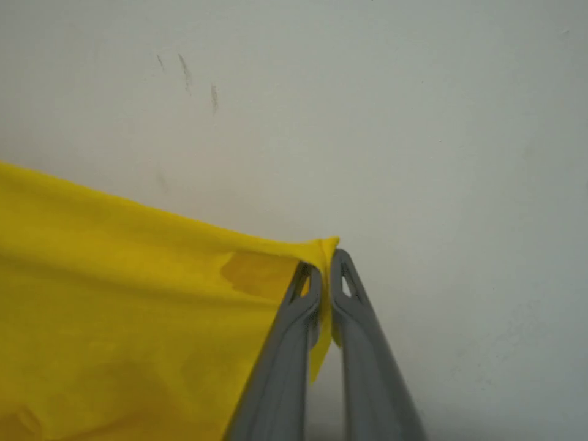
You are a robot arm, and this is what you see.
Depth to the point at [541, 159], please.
approximately 0.174m
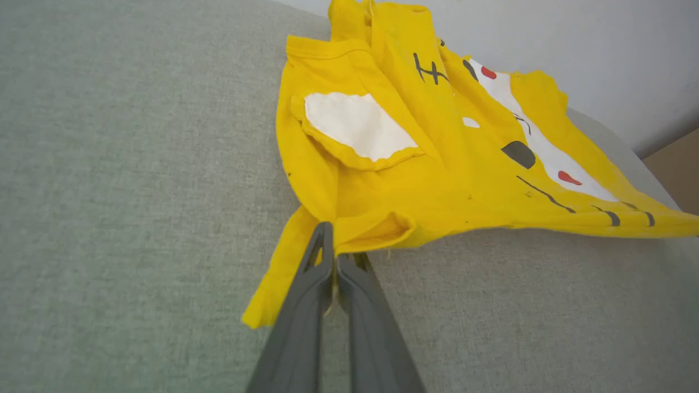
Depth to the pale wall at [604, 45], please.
approximately 0.545m
